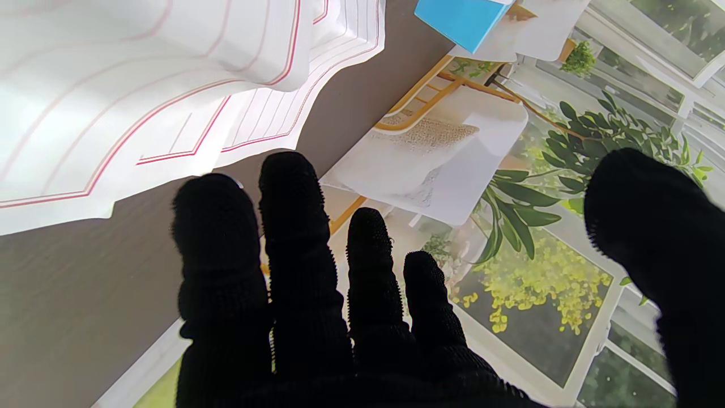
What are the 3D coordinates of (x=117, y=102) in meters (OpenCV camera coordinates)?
(-0.099, -0.039, 0.120)

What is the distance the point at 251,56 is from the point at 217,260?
0.062 metres

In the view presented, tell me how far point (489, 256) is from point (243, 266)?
1.353ft

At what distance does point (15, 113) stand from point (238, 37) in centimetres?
7.6

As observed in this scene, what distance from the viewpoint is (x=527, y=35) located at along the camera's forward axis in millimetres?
708

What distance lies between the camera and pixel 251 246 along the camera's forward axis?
0.283 ft

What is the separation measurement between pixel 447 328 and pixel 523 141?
496 mm

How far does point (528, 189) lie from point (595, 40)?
1.662 feet

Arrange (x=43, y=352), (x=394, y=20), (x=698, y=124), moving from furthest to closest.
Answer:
(x=698, y=124) > (x=394, y=20) > (x=43, y=352)

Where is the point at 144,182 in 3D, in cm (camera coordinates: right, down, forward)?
(-12.1, -1.0, 16.5)

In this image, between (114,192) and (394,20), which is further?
(394,20)

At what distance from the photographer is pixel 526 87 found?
24.25 inches

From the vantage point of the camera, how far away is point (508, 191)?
482mm

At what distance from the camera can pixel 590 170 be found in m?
0.517

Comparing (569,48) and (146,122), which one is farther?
(569,48)

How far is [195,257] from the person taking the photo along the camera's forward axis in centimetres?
8.2

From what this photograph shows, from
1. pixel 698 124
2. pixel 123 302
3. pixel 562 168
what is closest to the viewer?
pixel 123 302

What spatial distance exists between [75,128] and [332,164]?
1.238ft

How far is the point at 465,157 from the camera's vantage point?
509mm

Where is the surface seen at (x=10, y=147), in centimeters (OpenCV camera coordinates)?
(-11.9, -1.8, 10.0)

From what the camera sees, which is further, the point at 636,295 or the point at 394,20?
the point at 636,295

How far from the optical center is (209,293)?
0.279ft

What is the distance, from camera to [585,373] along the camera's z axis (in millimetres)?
389
